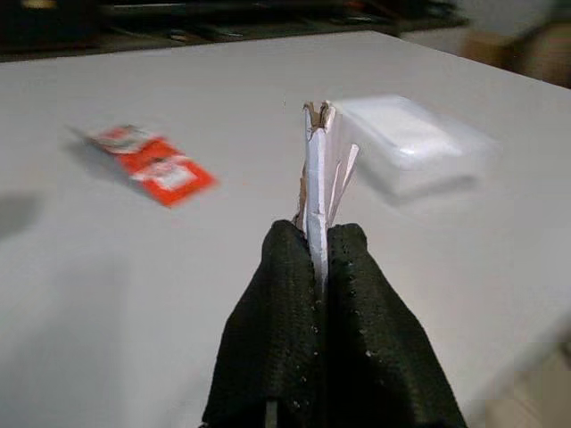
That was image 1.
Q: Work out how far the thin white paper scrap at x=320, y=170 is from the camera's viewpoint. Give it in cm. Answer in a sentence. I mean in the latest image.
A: The estimated depth of the thin white paper scrap at x=320, y=170 from the camera is 9 cm.
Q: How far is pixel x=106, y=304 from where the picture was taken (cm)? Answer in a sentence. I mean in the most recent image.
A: The camera sees pixel x=106, y=304 at a depth of 22 cm.
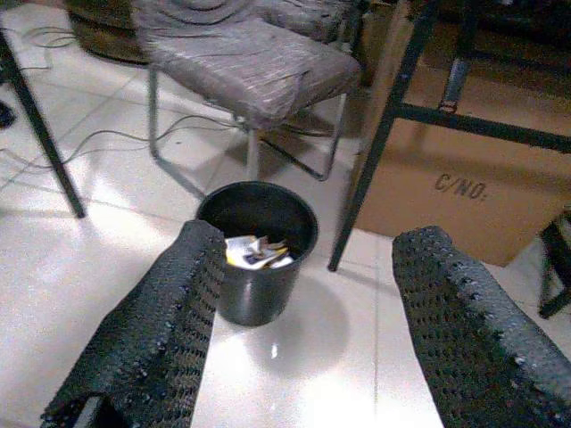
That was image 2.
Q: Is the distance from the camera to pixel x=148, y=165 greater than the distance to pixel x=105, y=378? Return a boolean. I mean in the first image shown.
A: true
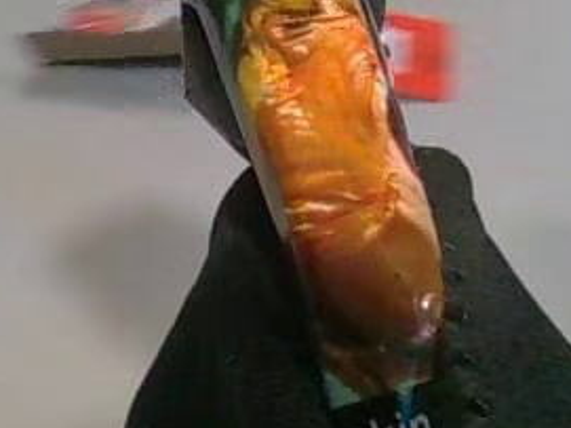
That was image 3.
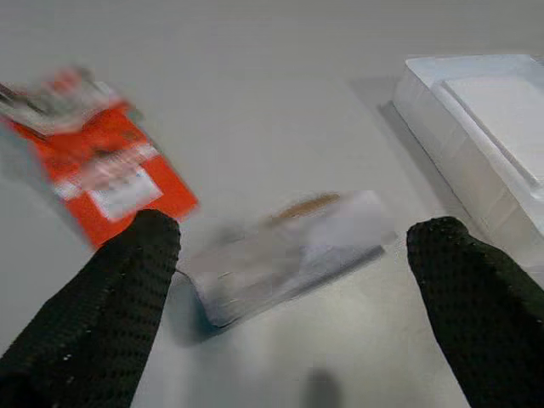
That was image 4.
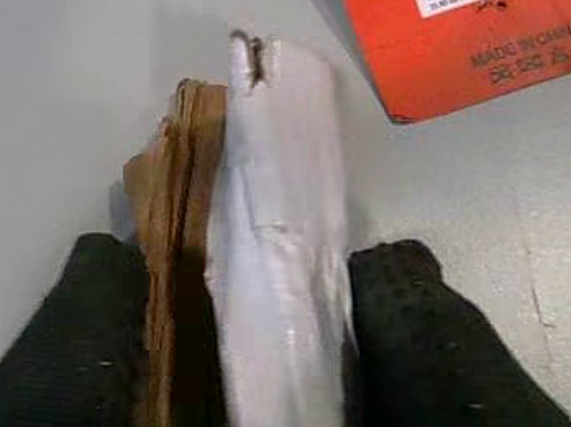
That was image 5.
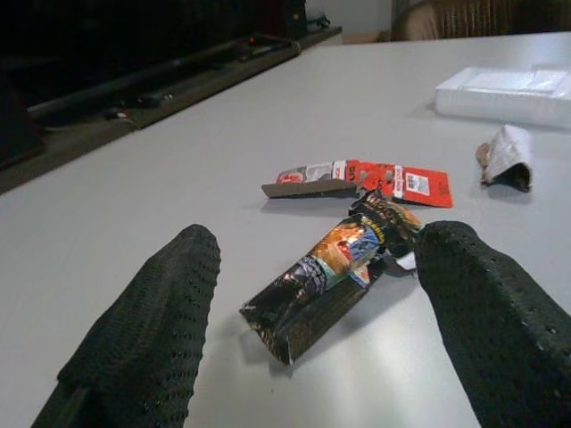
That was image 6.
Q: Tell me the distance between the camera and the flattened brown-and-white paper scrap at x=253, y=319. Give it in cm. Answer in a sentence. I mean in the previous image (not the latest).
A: Measured from the camera, the flattened brown-and-white paper scrap at x=253, y=319 is 8 cm away.
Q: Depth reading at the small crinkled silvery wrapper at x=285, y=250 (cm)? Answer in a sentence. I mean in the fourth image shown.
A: The small crinkled silvery wrapper at x=285, y=250 appears at a camera distance of 15 cm.
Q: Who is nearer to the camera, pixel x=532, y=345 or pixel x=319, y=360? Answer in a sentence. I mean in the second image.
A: Of pixel x=319, y=360 and pixel x=532, y=345, the one nearer the lens is pixel x=532, y=345.
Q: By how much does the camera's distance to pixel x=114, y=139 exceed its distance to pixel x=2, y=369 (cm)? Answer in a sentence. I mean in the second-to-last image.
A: The depth gap between pixel x=2, y=369 and the farther pixel x=114, y=139 is 4 cm.
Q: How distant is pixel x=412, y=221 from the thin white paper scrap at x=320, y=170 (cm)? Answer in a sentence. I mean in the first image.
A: The distance separating the thin white paper scrap at x=320, y=170 and pixel x=412, y=221 is roughly 24 cm.
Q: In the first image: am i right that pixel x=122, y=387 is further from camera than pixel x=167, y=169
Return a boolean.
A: false
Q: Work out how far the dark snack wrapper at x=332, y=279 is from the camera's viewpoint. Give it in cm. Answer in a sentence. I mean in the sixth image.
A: The estimated depth of the dark snack wrapper at x=332, y=279 from the camera is 19 cm.
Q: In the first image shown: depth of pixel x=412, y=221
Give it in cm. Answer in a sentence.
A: The range from the camera to pixel x=412, y=221 is 30 cm.
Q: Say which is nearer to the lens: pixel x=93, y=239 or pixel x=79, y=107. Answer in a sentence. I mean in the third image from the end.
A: From the camera's viewpoint, the closer of pixel x=93, y=239 and pixel x=79, y=107 is pixel x=93, y=239.
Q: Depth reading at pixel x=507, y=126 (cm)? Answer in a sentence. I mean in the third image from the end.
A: The camera is separated from pixel x=507, y=126 by 19 cm.
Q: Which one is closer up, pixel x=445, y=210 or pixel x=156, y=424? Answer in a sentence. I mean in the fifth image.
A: Of pixel x=445, y=210 and pixel x=156, y=424, the lower depth value goes to pixel x=156, y=424.
